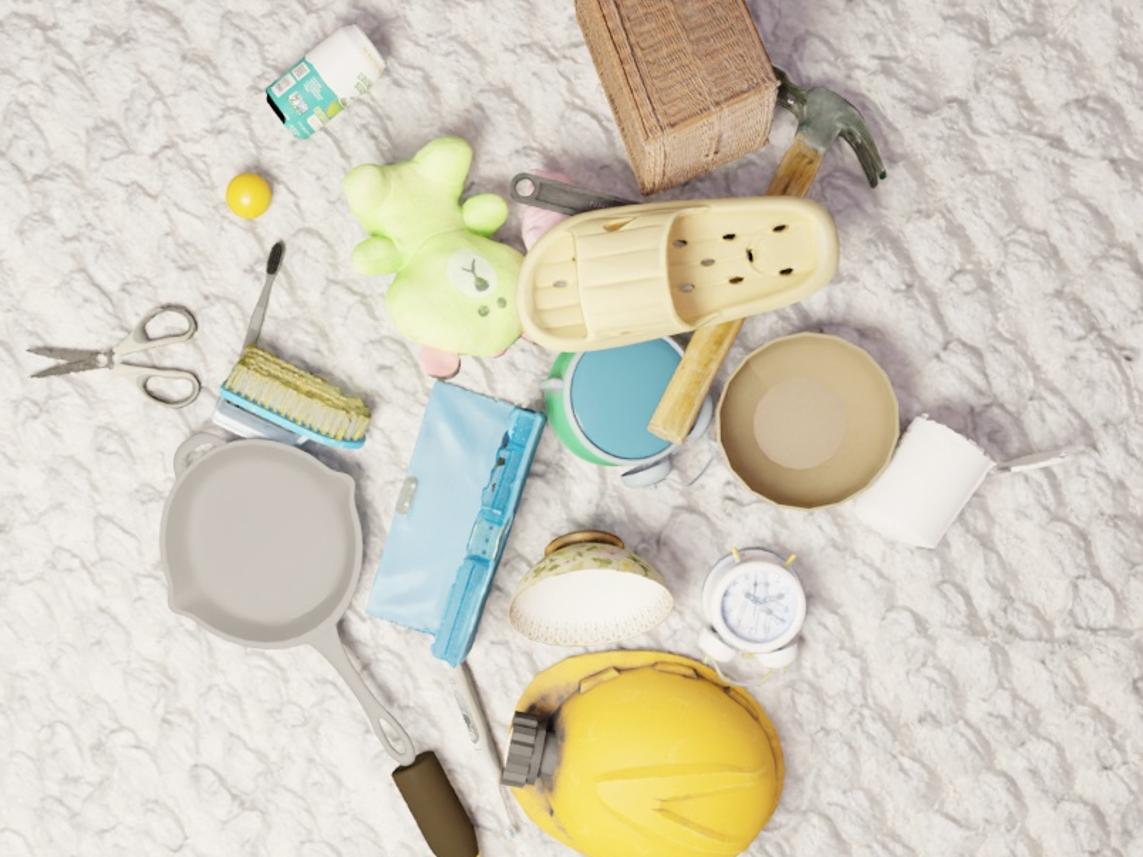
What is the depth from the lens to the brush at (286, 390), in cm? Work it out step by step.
Opposite edges: (232, 369), (366, 435)
Real span across the view: about 13.4 cm
Apparent span = sqrt((366 - 232)^2 + (435 - 369)^2) = 149 px
Focal length: about 1300 px
Depth = focal length * real span / apparent span = 1300 * 13.4 / 149 = 116.9 cm
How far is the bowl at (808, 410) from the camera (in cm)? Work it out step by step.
Opposite edges: (717, 421), (900, 421)
Real span across the view: about 15.9 cm
Apparent span = 900 - 717 = 183 px
Depth = focal length * real span / apparent span = 1300 * 15.9 / 183 = 113.0 cm
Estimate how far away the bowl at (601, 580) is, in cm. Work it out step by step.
Opposite edges: (511, 598), (673, 598)
Real span across the view: about 14.2 cm
Apparent span = 673 - 511 = 162 px
Depth = focal length * real span / apparent span = 1300 * 14.2 / 162 = 114.0 cm
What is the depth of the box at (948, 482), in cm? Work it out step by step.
Opposite edges: (851, 509), (1078, 450)
Real span across the view: about 20.0 cm
Apparent span = sqrt((1078 - 851)^2 + (509 - 450)^2) = 235 px
Depth = focal length * real span / apparent span = 1300 * 20.0 / 235 = 110.6 cm
